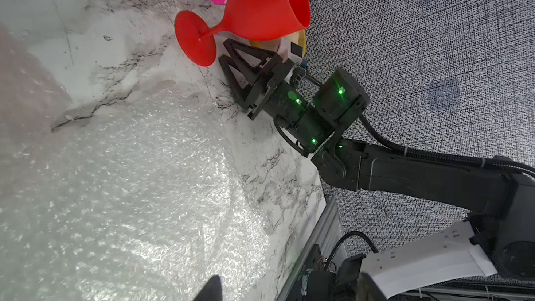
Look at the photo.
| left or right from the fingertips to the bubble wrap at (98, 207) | left |
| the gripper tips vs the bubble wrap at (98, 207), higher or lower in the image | lower |
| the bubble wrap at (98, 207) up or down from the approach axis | down |
